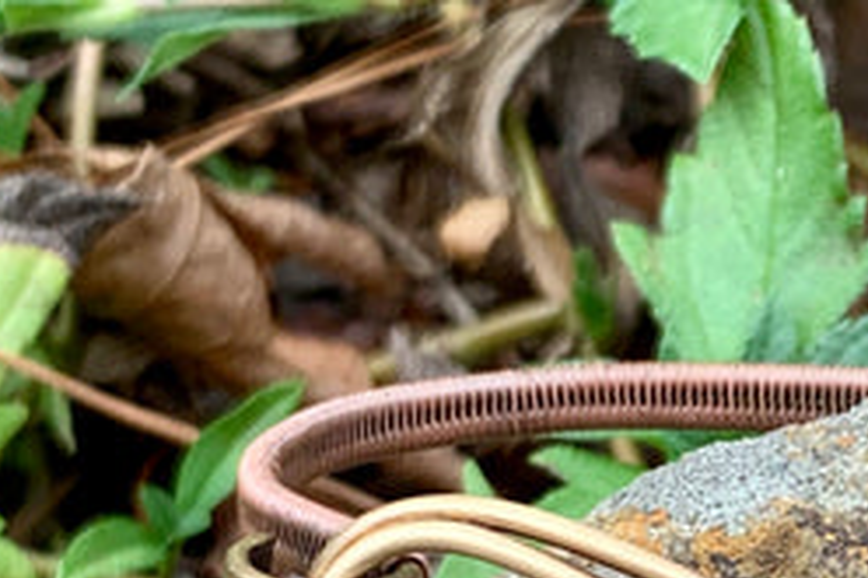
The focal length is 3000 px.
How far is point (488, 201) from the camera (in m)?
0.28
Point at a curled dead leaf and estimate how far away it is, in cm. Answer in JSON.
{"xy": [211, 278], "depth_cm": 25.2}
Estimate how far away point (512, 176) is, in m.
0.28
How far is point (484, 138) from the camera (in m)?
0.28
